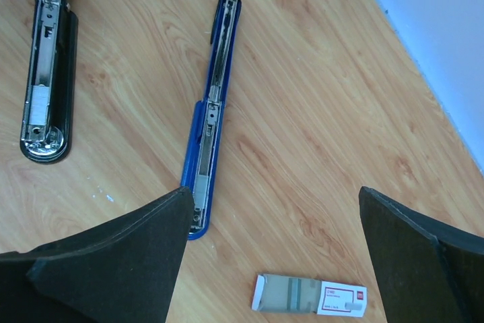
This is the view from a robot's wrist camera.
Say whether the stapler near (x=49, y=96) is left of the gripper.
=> Yes
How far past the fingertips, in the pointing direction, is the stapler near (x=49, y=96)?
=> 12.0 cm from the fingertips.
